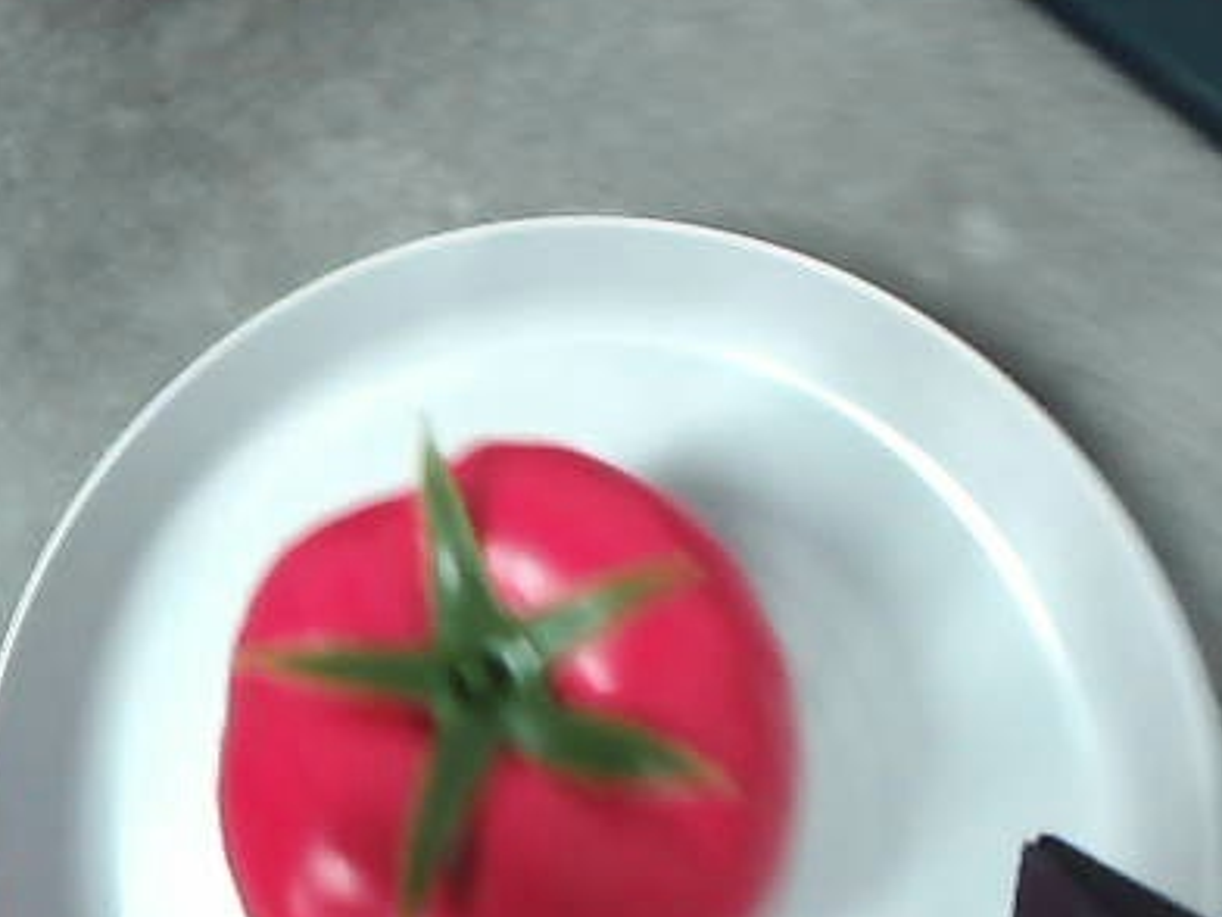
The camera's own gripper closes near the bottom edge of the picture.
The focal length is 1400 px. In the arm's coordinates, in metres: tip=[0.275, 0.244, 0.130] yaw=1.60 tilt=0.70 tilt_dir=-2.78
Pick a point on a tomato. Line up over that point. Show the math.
Tomato: pixel (512, 753)
Going straight down, the gripper lands at: (602, 902)
Offset right in the picture ~ -0.010 m
Offset up in the picture ~ 0.016 m
Picture right, in the arm's axes = (cos(yaw), sin(yaw)) = (cos(1.60), sin(1.60)) = (-0.029, 1.000)
Picture up, in the arm's axes = (-sin(yaw), cos(yaw)) = (-1.000, -0.029)
Move = offset right * picture right + offset up * picture up = -0.010 * (-0.029, 1.000) + 0.016 * (-1.000, -0.029) = (-0.016, -0.010) m
Target = tip + move = (0.275, 0.244) + (-0.016, -0.010) = (0.259, 0.234) m
Distance to move = sqrt((-0.016)**2 + (-0.010)**2) = 0.019 m
Lined up before the move (within 0.02 m)? 0.019 < 0.02, so yes
